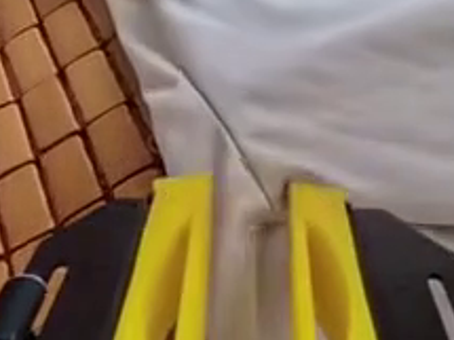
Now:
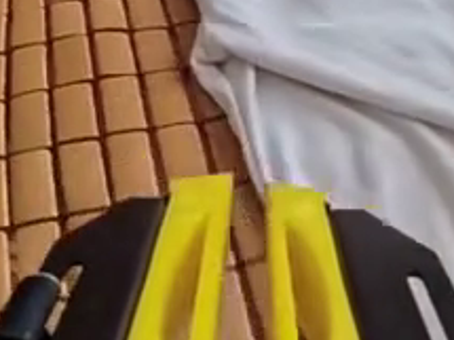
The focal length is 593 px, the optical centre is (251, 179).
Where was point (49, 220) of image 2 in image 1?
out of view
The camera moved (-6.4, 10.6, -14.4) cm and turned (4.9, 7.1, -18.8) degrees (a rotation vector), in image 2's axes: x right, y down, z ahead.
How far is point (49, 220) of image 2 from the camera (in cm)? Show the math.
Same point in image 1: out of view, so can't triangulate
Depth ≈ 28.6 cm
